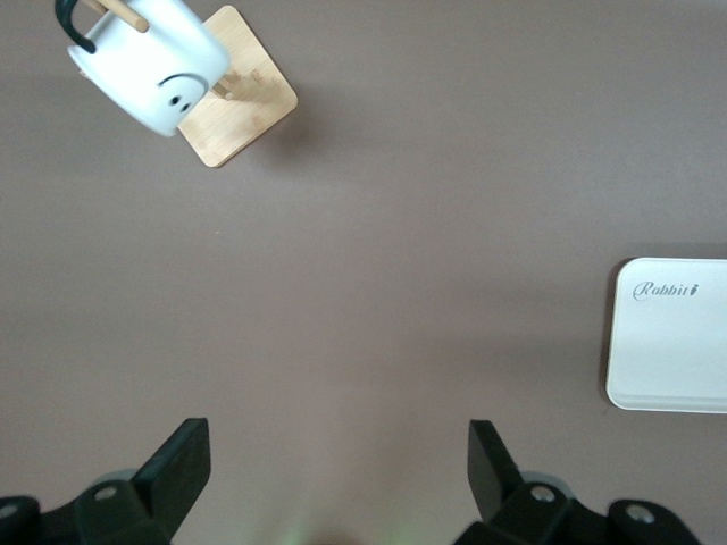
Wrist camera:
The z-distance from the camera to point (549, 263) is 62.0 centimetres.
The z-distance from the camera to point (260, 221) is 63.3 centimetres.
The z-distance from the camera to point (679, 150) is 59.2 centimetres.
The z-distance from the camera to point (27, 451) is 69.9 centimetres.
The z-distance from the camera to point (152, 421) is 68.2 centimetres.
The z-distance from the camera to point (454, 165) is 61.0 centimetres.
